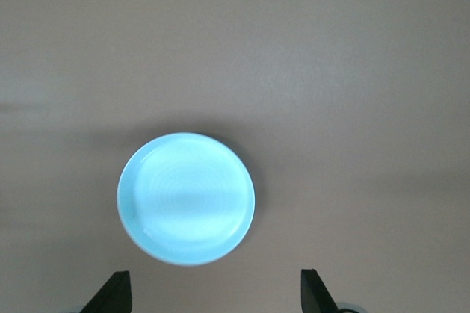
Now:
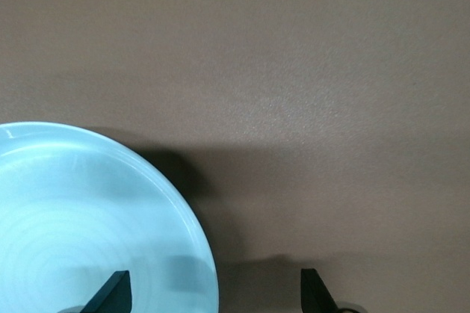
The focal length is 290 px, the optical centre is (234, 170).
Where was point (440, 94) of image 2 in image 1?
[347, 115]
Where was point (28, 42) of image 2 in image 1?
[173, 98]
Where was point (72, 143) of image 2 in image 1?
[194, 140]
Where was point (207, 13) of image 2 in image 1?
[248, 84]
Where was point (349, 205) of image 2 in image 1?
[309, 163]
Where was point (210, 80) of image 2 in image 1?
[250, 112]
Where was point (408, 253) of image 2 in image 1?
[335, 182]
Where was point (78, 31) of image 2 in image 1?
[194, 93]
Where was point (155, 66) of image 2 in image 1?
[226, 107]
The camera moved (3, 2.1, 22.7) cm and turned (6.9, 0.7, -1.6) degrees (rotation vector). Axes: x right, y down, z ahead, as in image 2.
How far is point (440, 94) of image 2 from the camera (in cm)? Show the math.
Match in image 1: (347, 115)
Lens distortion: small
Without the rotation = (347, 115) rotated by (-6.9, -0.7, 1.6) degrees = (342, 154)
Parallax in x = 342 - 440 = -98 px
Pixels from centre = 342 - 234 = 108 px
Depth = (focal length · move right - pixels from centre · move ahead) / parallax = (290 · 3 - 108 · 22.7) / (-98) = (870 - 2451.6) / (-98) = -1581.6 / (-98) = 16.1 cm
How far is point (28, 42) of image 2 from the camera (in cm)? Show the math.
Match in image 1: (173, 98)
Lens distortion: small
Without the rotation = (173, 98) rotated by (-6.9, -0.7, 1.6) degrees = (172, 132)
Parallax in x = 172 - 28 = 144 px
Pixels from centre = 172 - 234 = -62 px
Depth = (focal length · move right - pixels from centre · move ahead) / parallax = (290 · 3 - (-62) · 22.7) / 144 = (870 - (-1407.4)) / 144 = 2277.4 / 144 = 15.8 cm
